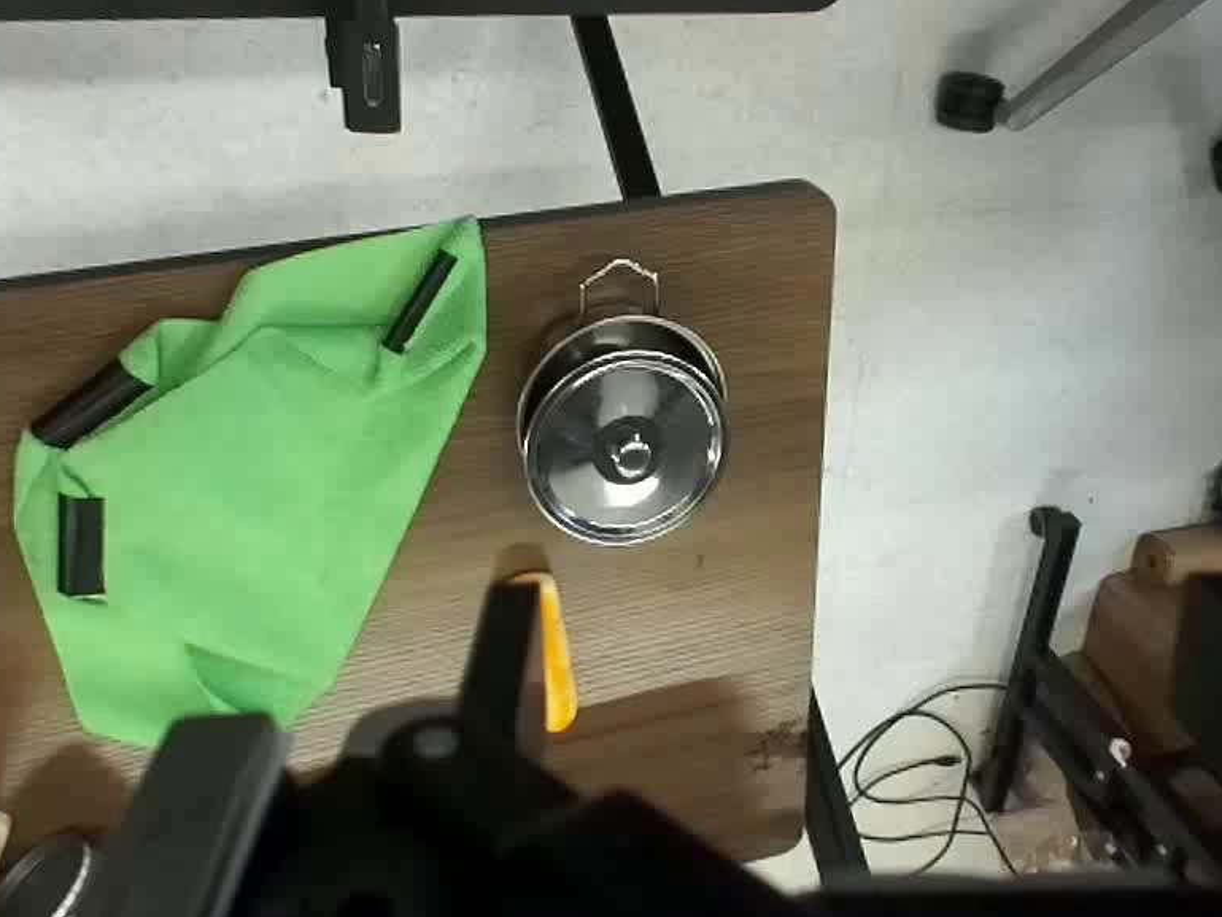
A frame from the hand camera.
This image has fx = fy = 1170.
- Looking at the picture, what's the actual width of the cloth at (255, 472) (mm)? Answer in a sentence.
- I'd say 183 millimetres.
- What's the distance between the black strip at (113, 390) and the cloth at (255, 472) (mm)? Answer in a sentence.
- My estimate is 67 millimetres.
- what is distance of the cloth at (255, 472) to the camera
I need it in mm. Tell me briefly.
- Looks like 515 millimetres.
